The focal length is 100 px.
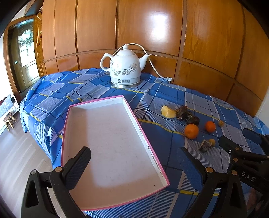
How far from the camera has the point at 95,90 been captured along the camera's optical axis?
42.2 cm

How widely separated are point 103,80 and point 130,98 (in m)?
0.23

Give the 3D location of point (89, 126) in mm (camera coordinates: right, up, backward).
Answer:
(-121, -28, -267)

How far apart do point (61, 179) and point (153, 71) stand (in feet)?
2.06

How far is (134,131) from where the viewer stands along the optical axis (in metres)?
0.26

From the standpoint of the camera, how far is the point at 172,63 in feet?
1.60

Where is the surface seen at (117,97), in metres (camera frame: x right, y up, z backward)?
(-0.055, 0.064, -0.335)

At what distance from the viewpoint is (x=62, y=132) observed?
9.76 inches

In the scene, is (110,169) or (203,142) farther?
(203,142)

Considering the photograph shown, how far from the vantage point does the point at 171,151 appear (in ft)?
0.72

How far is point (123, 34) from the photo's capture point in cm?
46.5

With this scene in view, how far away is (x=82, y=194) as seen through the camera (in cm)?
13.7

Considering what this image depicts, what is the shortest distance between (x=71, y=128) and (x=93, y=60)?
2.020ft

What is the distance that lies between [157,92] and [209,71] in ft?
1.17

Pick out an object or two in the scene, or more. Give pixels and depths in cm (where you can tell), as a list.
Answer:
- yellow wedge [168,111]: 30.2 cm
- blue checked cloth [84,87]: 43.5 cm
- white kettle [124,67]: 39.7 cm
- wooden wall [210,33]
- pink-edged tray [148,144]: 20.6 cm

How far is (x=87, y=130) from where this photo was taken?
0.26 metres

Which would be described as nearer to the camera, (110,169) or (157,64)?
(110,169)

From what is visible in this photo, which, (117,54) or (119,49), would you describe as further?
(119,49)
